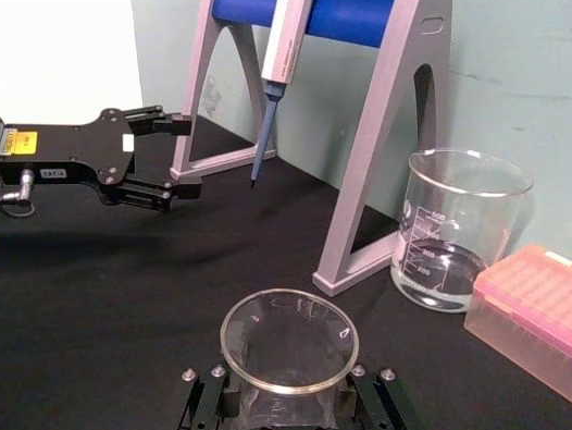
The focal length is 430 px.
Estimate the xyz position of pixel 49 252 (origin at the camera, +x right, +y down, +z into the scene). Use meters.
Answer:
(-0.235, 0.037, 0.413)

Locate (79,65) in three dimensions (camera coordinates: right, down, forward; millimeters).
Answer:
(-469, -339, 937)

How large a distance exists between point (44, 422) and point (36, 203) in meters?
0.309

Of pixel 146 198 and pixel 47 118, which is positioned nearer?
pixel 146 198

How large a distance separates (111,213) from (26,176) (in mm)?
182

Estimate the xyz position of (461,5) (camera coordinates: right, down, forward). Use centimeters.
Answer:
(15.6, -18.5, 38.0)

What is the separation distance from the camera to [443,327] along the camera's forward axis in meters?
0.359

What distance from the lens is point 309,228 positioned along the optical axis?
48.0cm

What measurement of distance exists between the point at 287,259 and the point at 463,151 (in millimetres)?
190

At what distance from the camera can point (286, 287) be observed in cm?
38.9

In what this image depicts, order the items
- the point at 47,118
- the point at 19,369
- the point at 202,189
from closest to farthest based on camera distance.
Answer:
the point at 19,369 < the point at 202,189 < the point at 47,118

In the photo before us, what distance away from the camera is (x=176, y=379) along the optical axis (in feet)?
0.974

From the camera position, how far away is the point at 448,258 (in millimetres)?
350

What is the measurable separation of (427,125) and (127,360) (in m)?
0.314

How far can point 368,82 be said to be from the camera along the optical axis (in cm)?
48.8

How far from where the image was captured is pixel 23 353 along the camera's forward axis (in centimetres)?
30.7

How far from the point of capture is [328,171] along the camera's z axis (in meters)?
0.582

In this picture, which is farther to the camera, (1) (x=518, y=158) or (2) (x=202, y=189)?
(2) (x=202, y=189)

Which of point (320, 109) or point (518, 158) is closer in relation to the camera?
point (518, 158)

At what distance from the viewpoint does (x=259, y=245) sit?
1.461 ft

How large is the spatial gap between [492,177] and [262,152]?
0.207 m

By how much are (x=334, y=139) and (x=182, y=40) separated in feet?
1.412

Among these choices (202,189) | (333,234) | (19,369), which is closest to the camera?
(19,369)
